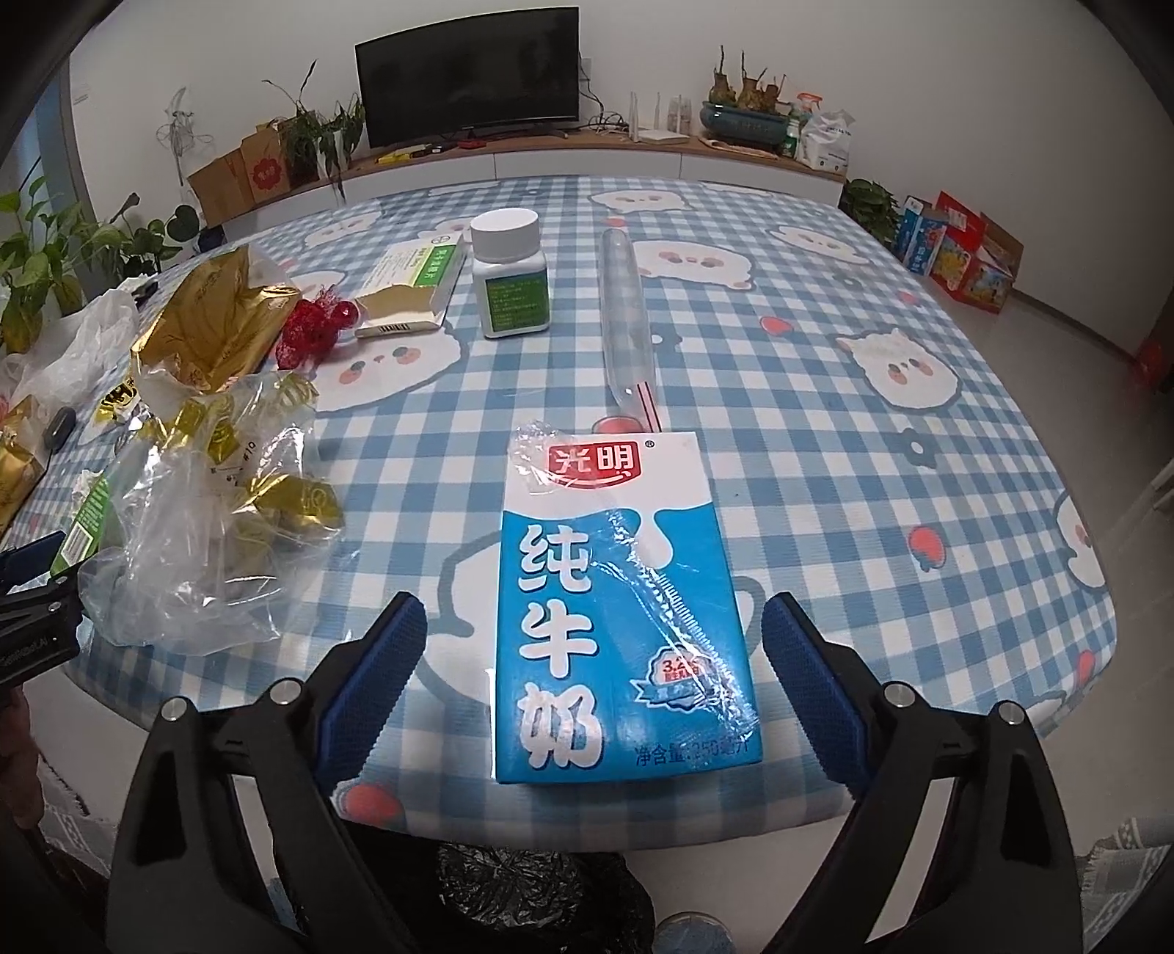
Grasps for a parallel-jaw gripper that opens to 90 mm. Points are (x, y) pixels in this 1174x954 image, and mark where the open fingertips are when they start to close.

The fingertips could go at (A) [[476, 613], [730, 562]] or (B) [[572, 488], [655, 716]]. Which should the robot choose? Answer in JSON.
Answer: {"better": "A", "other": "too_narrow"}

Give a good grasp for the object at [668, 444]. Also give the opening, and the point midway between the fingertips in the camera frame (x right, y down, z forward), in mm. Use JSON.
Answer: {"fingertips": [[476, 611], [741, 600]], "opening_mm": 89, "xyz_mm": [4, 43, 143]}

